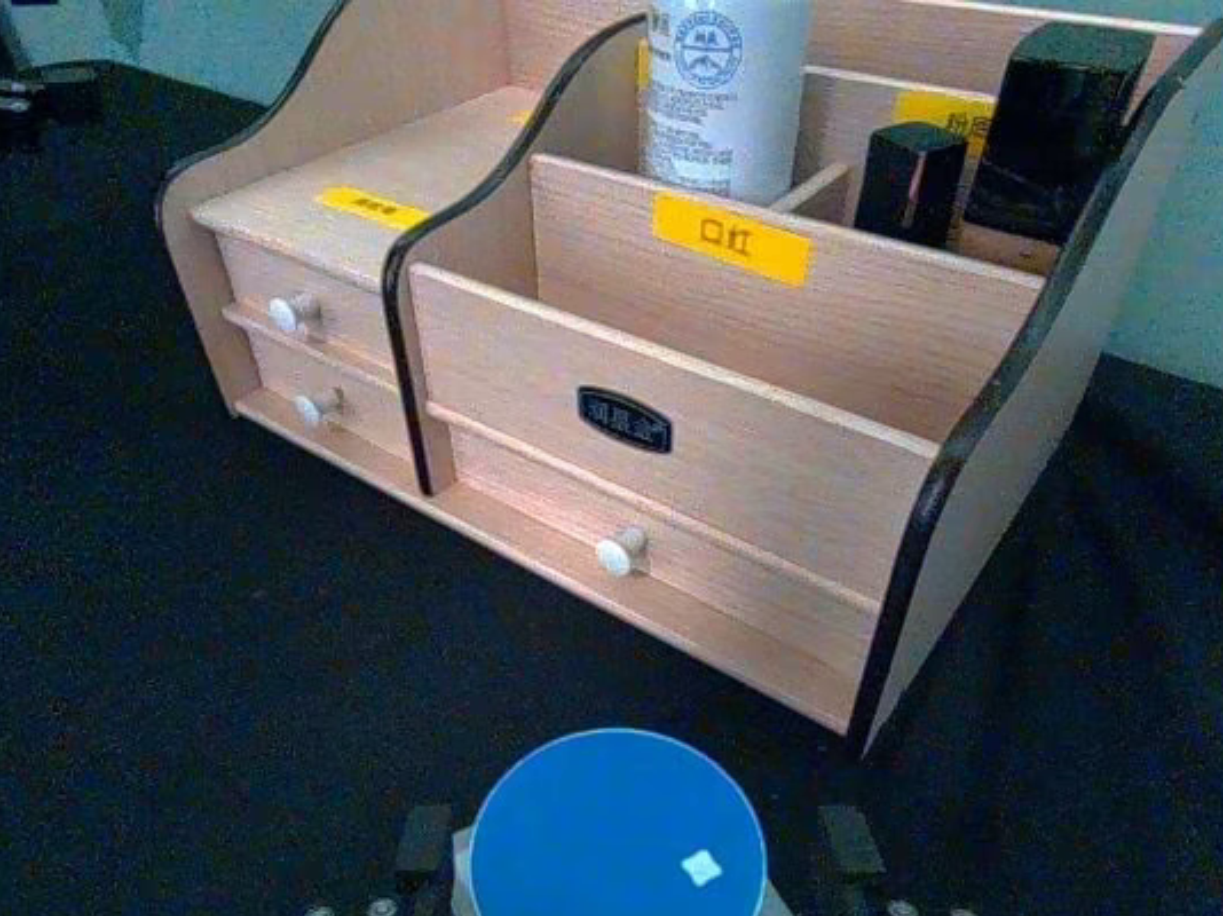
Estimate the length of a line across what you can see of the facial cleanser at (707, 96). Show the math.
Actual size ≈ 4.2 cm
Edge pixels: (650, 92), (800, 104)
Size in the image = √((800 - 650)² + (104 - 92)²) = 150 px
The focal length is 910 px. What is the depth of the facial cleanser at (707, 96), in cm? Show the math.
Distance = focal length × actual size / size in the image = 910 × 4.2 / 150 = 25.5 cm
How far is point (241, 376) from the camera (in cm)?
35.8
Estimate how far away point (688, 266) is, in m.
0.27
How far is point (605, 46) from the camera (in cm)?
29.1
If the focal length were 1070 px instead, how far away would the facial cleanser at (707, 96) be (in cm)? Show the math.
Distance = focal length × actual size / size in the image = 1070 × 4.2 / 150 = 30.0 cm
